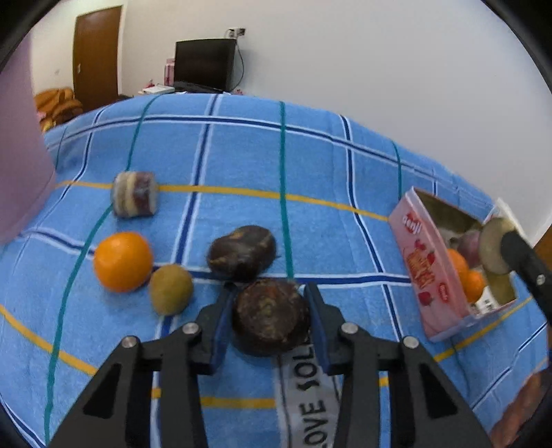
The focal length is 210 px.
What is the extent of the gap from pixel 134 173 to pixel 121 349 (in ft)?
0.42

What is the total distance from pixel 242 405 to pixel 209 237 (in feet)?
0.38

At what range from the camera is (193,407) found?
0.140 ft

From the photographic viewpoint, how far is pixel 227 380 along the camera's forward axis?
0.301 feet

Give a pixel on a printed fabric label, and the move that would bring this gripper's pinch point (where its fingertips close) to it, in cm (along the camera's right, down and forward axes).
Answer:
(307, 396), offset (2.1, 5.5, -4.0)

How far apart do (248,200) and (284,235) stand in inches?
1.77

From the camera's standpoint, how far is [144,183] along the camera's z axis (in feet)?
0.43

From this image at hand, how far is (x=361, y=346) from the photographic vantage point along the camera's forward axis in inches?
2.57

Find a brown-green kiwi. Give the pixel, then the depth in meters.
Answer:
(171, 288), 0.102 meters

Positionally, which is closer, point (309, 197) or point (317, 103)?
point (309, 197)

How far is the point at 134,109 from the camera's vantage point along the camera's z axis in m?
0.17

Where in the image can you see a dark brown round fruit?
(271, 319)

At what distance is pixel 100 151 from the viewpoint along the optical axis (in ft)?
0.55

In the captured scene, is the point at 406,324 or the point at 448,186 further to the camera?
the point at 448,186

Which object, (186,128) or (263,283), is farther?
(186,128)

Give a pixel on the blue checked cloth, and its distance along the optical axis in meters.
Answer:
(242, 155), 0.191 meters

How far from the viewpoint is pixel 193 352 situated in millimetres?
68

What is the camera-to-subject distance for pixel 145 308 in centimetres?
10.6

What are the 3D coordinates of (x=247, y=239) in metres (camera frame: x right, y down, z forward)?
(-0.012, 0.002, 0.118)

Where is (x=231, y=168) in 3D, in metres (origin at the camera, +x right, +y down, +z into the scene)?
(-0.036, -0.063, 0.187)

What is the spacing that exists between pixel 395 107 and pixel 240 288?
49.48 inches
